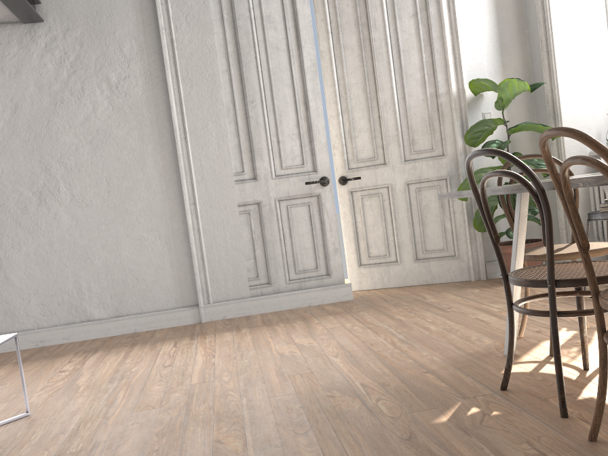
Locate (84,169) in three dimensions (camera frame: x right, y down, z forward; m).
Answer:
(-1.69, -0.45, 4.62)

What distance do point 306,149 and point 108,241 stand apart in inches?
68.0

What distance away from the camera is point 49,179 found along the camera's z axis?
181 inches

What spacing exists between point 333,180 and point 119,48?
136 ft

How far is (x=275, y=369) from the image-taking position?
3047mm

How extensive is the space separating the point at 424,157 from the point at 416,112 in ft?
1.28

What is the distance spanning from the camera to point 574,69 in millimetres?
4783

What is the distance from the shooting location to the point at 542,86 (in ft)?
16.3

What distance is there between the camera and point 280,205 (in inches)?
192

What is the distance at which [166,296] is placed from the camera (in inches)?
186

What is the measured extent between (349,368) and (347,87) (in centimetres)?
305

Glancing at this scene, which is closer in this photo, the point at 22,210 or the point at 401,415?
the point at 401,415

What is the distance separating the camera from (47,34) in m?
4.57

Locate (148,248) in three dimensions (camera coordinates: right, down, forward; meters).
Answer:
(-1.22, 0.16, 4.70)

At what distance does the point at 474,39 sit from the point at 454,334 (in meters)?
2.83

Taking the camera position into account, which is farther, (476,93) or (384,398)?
(476,93)

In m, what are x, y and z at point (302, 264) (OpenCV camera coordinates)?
(-0.01, 0.30, 4.92)

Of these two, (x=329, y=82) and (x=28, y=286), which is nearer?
(x=28, y=286)

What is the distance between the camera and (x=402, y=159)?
5.17m

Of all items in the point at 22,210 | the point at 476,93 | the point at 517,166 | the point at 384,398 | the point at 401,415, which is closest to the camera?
the point at 517,166

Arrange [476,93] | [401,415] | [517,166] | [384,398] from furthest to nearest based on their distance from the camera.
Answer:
[476,93], [384,398], [401,415], [517,166]

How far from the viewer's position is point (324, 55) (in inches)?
208

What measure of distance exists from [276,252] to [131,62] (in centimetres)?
186
